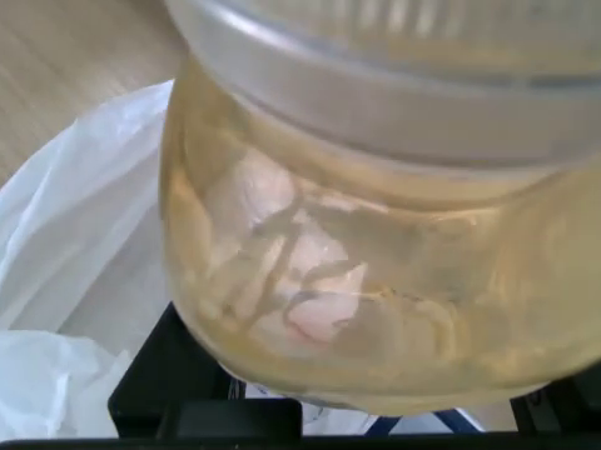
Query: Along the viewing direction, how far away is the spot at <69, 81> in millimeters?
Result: About 403 mm.
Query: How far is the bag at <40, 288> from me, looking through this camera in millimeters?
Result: About 275 mm.
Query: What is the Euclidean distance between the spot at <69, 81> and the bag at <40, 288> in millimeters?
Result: About 225 mm.
